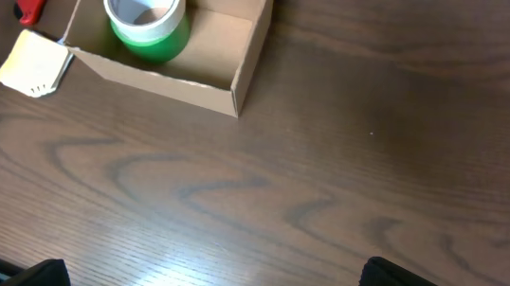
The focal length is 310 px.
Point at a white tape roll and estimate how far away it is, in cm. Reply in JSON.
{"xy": [144, 31], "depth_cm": 30.6}
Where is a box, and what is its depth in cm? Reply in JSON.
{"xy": [216, 93], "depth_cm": 30.9}
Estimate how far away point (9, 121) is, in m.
0.429
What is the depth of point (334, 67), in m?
0.379
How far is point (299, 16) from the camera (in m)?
0.391
